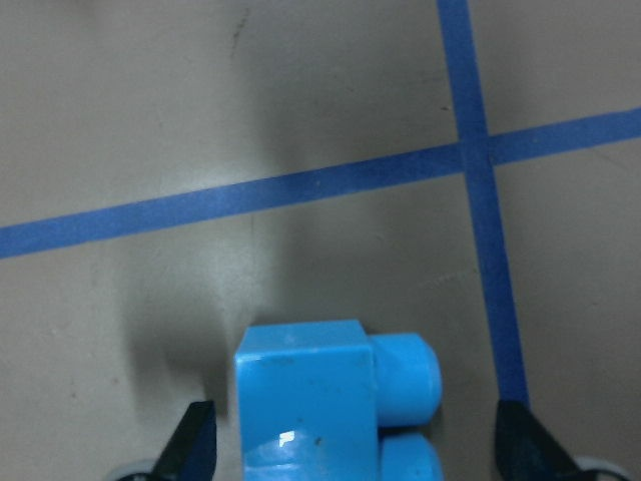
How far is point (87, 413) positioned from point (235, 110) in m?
0.113

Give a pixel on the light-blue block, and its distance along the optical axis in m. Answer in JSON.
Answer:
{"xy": [321, 401], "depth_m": 0.127}

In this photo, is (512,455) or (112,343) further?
(112,343)

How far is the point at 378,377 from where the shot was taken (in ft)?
0.435

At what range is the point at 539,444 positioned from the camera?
0.388ft

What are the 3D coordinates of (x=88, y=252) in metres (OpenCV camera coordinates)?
(-0.077, 0.003, 0.153)

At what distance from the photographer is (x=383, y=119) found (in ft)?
0.503

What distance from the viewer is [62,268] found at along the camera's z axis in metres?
0.153

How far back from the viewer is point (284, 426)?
127 mm

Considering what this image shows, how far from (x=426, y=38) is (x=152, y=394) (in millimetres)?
149

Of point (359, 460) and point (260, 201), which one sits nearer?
point (359, 460)

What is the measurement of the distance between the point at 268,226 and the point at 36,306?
0.081m

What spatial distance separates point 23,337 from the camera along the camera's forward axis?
154mm

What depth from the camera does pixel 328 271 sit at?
15.6 cm

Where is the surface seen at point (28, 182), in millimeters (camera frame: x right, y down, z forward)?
(-96, -19, 150)

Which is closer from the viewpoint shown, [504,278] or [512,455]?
[512,455]

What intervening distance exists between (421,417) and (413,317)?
34 millimetres

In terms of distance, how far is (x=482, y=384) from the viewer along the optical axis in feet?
0.529
